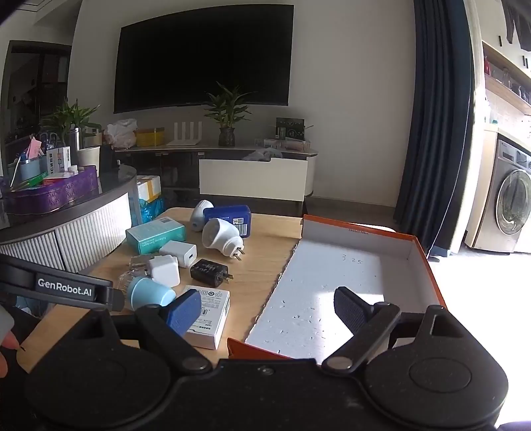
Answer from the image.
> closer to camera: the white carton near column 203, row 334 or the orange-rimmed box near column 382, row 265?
the white carton
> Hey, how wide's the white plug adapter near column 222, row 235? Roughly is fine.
2 inches
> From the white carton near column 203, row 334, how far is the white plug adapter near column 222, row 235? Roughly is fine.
8 inches
